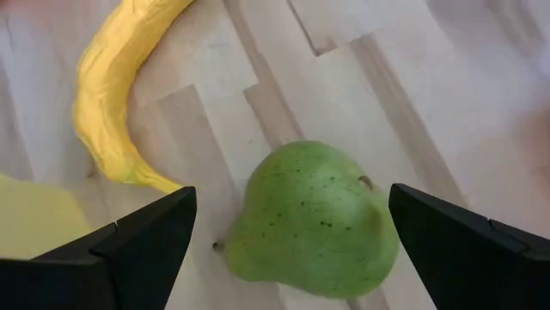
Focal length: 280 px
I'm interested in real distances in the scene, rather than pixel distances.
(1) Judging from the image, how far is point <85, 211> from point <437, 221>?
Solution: 21.6 cm
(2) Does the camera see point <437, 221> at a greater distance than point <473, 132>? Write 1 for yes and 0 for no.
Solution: 0
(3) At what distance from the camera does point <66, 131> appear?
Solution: 20.8 cm
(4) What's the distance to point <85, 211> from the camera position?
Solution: 19.7 cm
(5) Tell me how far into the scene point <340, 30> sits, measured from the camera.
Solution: 20.0 cm
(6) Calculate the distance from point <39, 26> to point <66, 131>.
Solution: 9.3 cm
